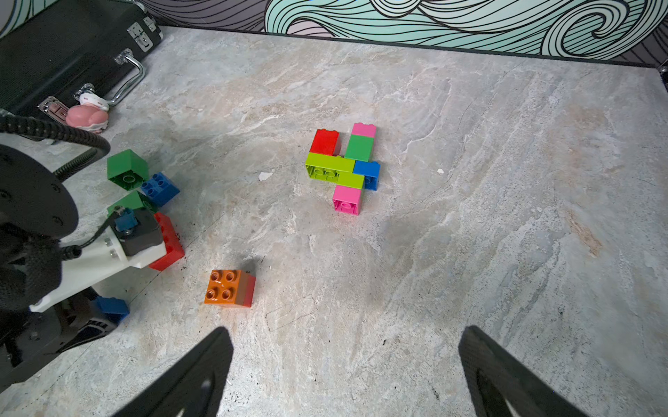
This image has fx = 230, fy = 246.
Looking from the camera, should the label 'the green brick near (126, 165) is on the right of the orange brick near (228, 283)' be rejected?

Yes.

With scissors working down from the picture's top, which of the green brick near (126, 165) or the orange brick near (228, 283) do they reach first?

The green brick.

If this photo were cropped to just its right half, would most of the orange brick near (228, 283) survive the crop?

No.

